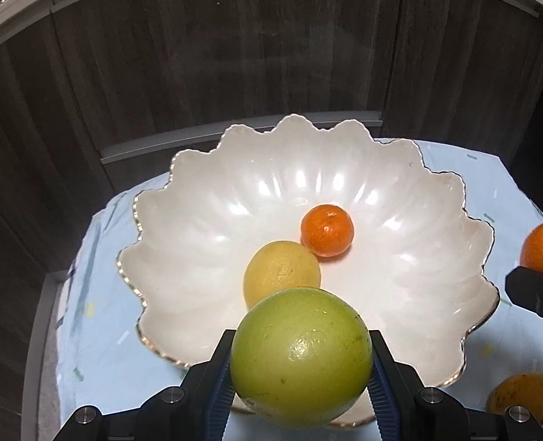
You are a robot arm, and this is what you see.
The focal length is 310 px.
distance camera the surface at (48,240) 68.8 cm
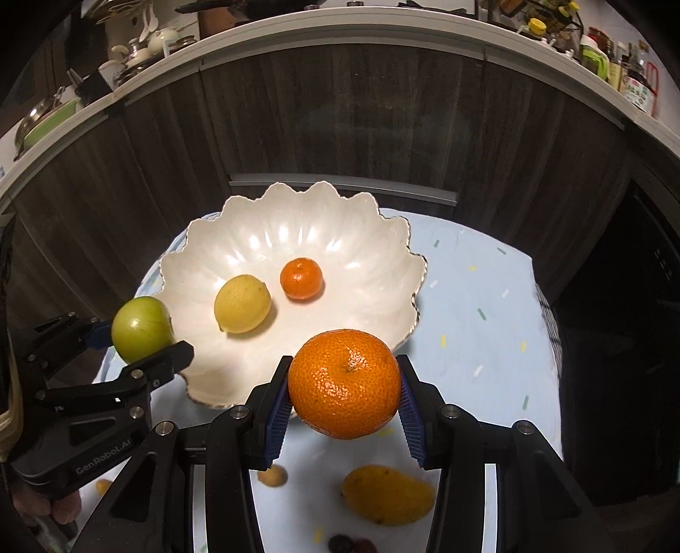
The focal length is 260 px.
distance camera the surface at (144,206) 69.3 cm
